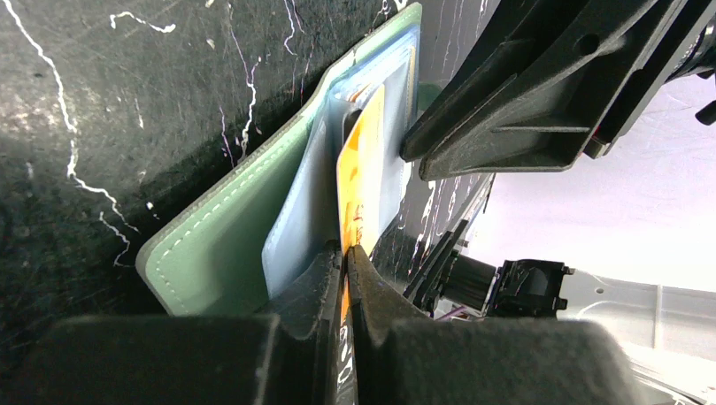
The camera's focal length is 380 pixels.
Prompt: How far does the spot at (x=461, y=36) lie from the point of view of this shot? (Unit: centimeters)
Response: 26.2 cm

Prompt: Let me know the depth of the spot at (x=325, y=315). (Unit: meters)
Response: 0.079 m

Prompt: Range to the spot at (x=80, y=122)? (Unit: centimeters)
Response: 6.6 cm

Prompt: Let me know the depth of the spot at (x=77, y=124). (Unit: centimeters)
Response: 6.5 cm

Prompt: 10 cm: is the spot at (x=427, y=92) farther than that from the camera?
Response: yes

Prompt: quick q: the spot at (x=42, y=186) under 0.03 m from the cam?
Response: no

